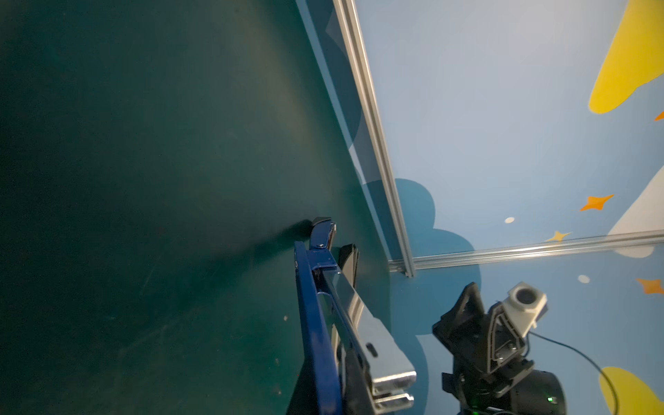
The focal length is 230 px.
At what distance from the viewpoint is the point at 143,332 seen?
12.3 cm

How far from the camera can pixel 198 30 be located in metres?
0.19

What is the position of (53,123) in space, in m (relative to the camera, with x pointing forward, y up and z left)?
(0.103, 0.044, 0.121)

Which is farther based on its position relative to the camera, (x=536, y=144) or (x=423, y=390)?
(x=423, y=390)

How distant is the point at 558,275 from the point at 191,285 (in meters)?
1.02

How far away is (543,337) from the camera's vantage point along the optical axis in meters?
0.67

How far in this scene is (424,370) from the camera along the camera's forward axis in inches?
28.10

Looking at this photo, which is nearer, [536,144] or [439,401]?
[536,144]

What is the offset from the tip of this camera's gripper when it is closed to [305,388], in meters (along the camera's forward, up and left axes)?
(-0.021, 0.004, 0.006)

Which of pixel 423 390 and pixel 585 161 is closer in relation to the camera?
pixel 585 161

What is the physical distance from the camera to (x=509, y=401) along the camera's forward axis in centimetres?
28.9

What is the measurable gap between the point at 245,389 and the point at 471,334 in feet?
0.87

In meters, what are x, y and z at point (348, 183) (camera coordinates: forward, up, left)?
(0.524, 0.095, -0.050)

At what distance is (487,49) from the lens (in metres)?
0.43

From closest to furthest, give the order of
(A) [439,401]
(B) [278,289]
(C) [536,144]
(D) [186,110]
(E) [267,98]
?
(D) [186,110]
(B) [278,289]
(E) [267,98]
(C) [536,144]
(A) [439,401]

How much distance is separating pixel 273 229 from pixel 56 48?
17.0 cm

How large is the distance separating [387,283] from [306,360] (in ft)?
2.48

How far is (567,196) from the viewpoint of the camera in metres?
0.63

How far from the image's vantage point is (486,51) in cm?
43.5

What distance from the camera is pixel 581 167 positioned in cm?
57.0

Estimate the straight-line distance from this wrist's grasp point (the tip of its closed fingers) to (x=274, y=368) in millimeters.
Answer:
145

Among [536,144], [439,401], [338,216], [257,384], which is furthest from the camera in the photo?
[439,401]

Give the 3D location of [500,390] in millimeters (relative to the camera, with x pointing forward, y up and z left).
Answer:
(263, -170, -197)

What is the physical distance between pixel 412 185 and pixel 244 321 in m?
0.60

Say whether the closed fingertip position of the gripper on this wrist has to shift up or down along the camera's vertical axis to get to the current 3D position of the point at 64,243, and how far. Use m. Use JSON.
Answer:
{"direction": "up", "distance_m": 0.045}

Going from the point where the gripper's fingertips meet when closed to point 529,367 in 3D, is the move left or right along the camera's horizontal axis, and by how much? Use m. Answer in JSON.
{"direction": "right", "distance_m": 0.230}

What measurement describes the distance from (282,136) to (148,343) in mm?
229
